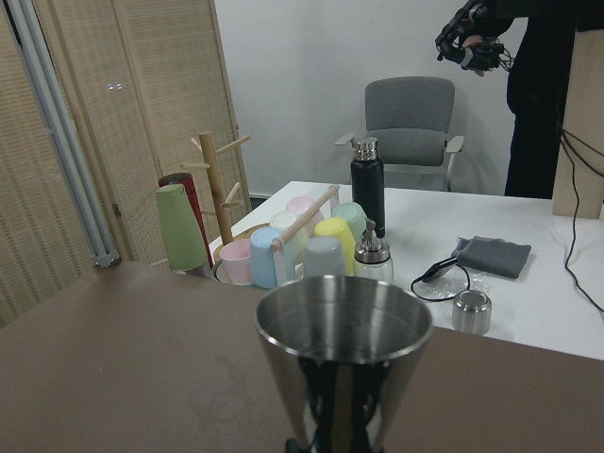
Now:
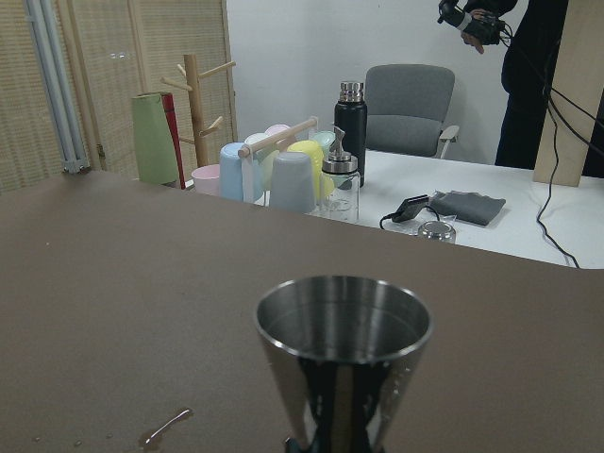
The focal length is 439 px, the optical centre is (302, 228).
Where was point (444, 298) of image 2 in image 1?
[503, 420]
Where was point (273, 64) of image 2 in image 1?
[270, 86]
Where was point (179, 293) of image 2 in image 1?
[242, 432]
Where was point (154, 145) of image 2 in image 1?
[182, 234]
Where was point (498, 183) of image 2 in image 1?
[518, 220]
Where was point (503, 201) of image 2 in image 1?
[529, 248]
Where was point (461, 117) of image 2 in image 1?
[464, 123]
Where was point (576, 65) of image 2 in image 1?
[588, 103]
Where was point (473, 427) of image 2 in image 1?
out of view
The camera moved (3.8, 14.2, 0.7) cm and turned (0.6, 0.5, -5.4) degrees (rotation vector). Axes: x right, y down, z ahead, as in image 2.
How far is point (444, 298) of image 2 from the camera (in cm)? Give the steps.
Same point in image 1: (503, 420)
Lens distortion: small
Without the rotation = (503, 420) rotated by (-0.6, -0.5, 5.4) degrees = (480, 443)
Disparity in y = 443 - 298 = 145 px
Pixels from centre = 443 - 228 = 215 px
Depth = (focal length · move down - pixels from centre · move ahead) / disparity = (439 · 14.2 - 215 · 0.7) / 145 = (6233.8 - 150.5) / 145 = 6083.3 / 145 = 42.0 cm
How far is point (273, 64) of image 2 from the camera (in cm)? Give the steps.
Same point in image 1: (270, 86)
Lens distortion: small
Without the rotation = (270, 86) rotated by (-0.6, -0.5, 5.4) degrees = (280, 88)
Disparity in y = 88 - 64 = 24 px
Pixels from centre = 88 - 228 = -140 px
Depth = (focal length · move down - pixels from centre · move ahead) / disparity = (439 · 14.2 - (-140) · 0.7) / 24 = (6233.8 - (-98)) / 24 = 6331.8 / 24 = 263.8 cm
